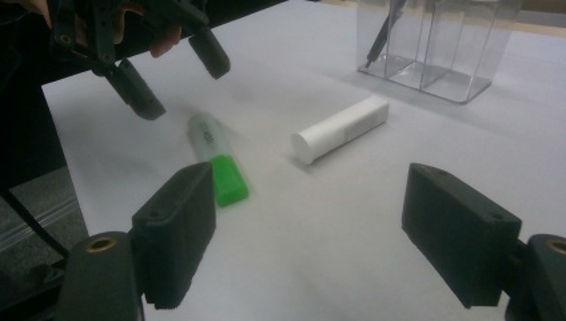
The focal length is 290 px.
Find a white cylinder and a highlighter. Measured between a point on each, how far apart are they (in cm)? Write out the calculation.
White cylinder: pixel (342, 126), depth ≈ 22.8 cm
Highlighter: pixel (218, 157), depth ≈ 22.9 cm
Difference in the image plane ≈ 10.1 cm
Depth difference = 22.9 - 22.8 = 0.1 cm
Total distance = sqrt(difference in the image plane^2 + depth difference^2) = sqrt(10.1^2 + 0.1^2) = 10.1 cm
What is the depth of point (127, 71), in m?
0.191
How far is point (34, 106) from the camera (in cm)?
93.2
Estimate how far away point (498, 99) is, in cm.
26.2
